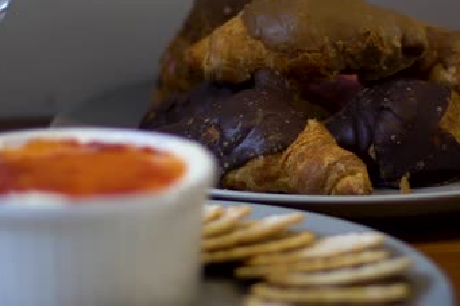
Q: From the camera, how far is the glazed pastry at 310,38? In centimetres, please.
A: 77.1 centimetres
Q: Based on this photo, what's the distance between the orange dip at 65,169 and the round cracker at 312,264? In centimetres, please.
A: 9.7 centimetres
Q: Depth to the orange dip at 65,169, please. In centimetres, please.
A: 58.5 centimetres
